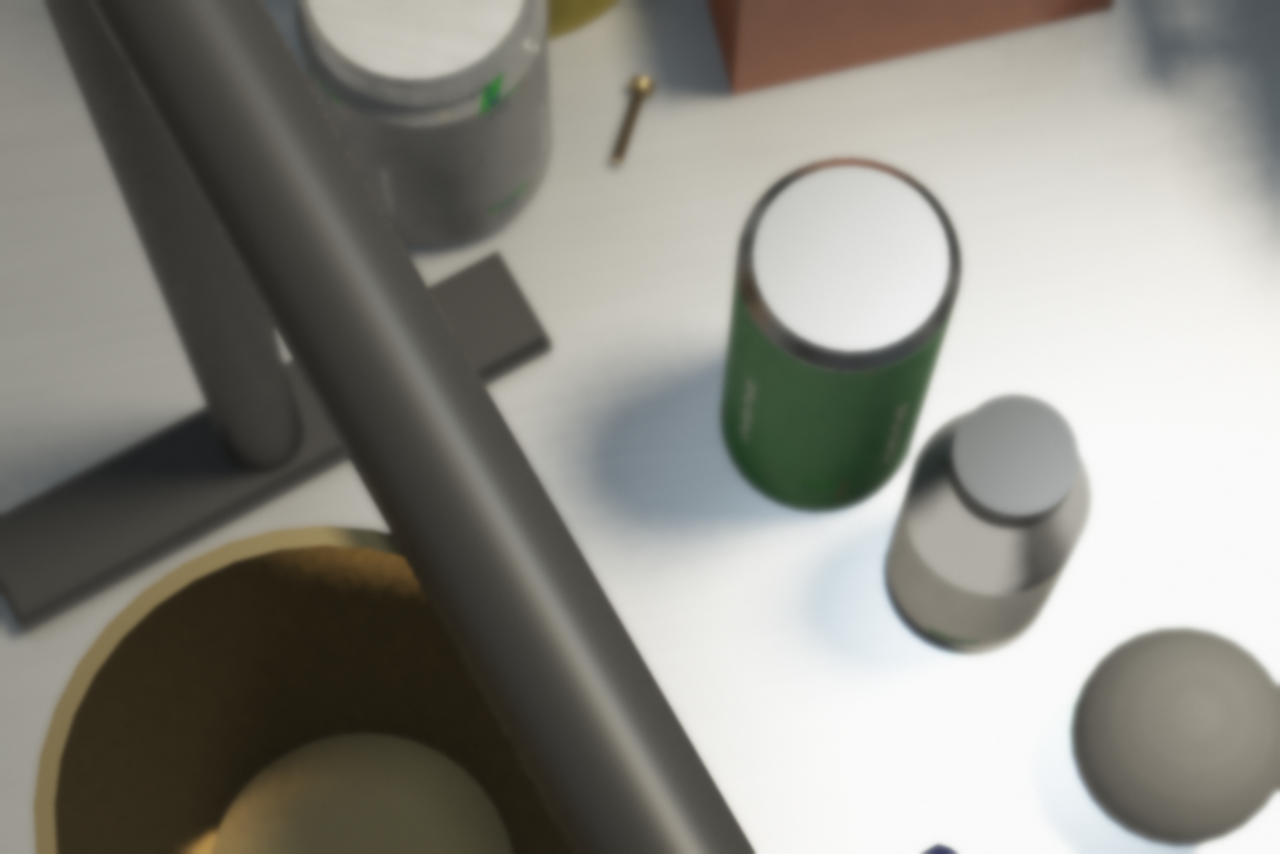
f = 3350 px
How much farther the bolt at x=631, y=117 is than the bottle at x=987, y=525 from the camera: 13.1 cm.
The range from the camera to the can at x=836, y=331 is 77.1 cm.
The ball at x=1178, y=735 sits 82.4 cm from the camera.
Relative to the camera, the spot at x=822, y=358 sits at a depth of 77.2 cm.
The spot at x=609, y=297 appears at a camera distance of 91.5 cm.
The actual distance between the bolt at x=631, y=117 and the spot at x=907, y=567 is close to 16.1 cm.
